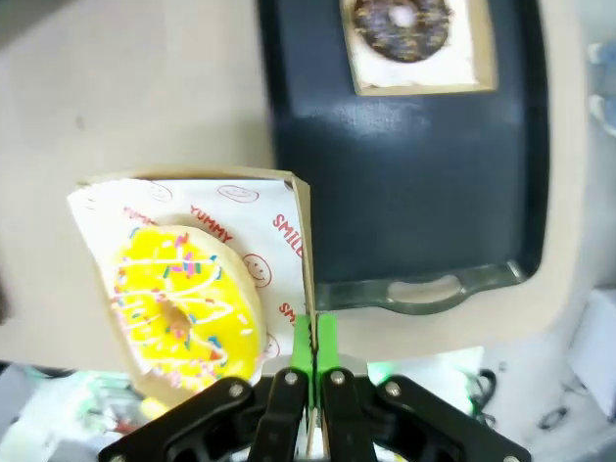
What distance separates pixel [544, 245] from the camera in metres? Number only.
0.343
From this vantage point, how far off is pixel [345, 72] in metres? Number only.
0.312
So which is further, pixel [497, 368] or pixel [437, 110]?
pixel [497, 368]
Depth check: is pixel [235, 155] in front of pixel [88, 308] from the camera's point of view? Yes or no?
yes
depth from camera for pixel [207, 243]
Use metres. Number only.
0.143
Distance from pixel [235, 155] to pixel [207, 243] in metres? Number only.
0.221
